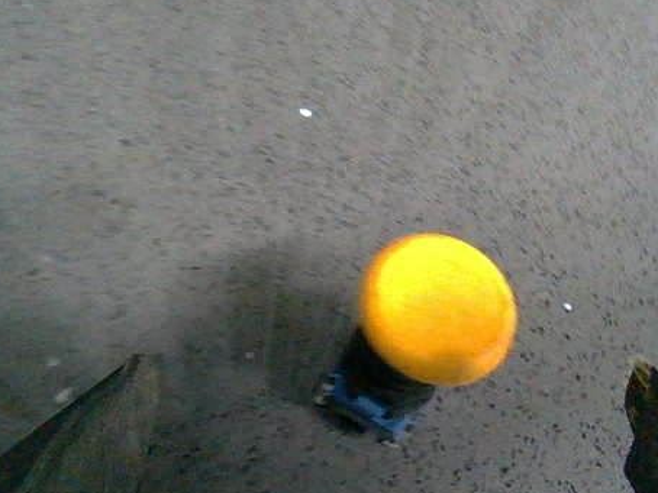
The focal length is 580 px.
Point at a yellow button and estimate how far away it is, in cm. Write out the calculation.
Pixel: (439, 316)
Endpoints: (365, 273), (510, 346)
Apparent size = sqrt((510 - 365)^2 + (346 - 273)^2) = 162 px
True size: about 3.7 cm
Distance = focal length * true size / apparent size = 580 * 3.7 / 162 = 13.2 cm
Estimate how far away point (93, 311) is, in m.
0.20
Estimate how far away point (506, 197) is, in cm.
25.7
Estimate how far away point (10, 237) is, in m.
0.21
